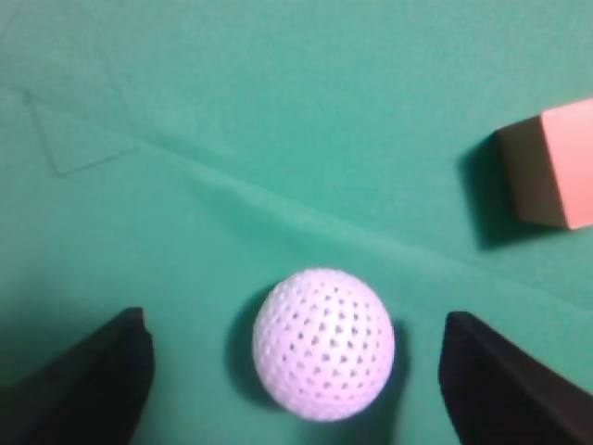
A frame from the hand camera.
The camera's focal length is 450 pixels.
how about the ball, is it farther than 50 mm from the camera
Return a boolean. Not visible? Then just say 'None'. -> True.
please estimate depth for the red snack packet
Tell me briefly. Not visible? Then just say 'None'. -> None
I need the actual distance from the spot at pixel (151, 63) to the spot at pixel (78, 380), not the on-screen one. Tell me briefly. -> My estimate is 124 mm.
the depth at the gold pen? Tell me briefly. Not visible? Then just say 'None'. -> None
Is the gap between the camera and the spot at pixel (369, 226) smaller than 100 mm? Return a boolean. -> False
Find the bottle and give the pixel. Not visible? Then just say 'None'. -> None
